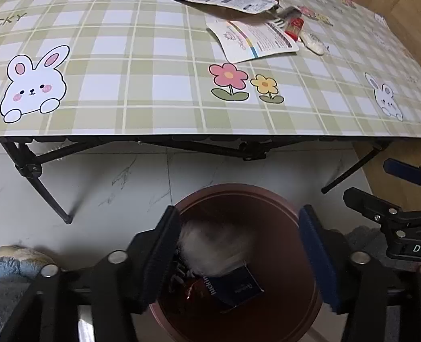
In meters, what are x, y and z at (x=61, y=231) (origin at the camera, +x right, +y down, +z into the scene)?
(-0.399, 0.169, 0.563)

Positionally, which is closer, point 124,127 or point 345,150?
point 124,127

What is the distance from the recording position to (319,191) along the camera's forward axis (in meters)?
0.82

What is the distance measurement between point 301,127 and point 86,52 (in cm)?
23.2

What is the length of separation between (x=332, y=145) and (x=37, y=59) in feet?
3.32

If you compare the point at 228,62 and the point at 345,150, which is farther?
the point at 345,150

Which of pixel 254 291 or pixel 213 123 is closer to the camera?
pixel 213 123

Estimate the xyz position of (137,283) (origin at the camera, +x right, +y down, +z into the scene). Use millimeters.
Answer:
(-24, 37, 73)

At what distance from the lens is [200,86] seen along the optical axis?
0.727ft

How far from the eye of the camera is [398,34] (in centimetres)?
62.3

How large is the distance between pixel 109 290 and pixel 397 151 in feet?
3.31

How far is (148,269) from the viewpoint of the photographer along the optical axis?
7.9 centimetres

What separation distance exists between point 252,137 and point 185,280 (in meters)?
0.33

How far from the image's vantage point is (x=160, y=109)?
7.86 inches

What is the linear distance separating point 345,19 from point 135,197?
71.7 centimetres

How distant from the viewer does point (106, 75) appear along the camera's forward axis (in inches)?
7.92

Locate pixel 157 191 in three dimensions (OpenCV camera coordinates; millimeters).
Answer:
(-147, 59, 686)

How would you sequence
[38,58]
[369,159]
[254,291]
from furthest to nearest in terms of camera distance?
1. [369,159]
2. [254,291]
3. [38,58]

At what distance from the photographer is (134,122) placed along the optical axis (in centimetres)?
18.9

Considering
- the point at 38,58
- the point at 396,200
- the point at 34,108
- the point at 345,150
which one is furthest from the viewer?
the point at 345,150

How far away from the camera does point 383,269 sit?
0.06 metres

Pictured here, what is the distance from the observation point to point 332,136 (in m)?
0.24

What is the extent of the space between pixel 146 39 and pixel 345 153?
956 mm
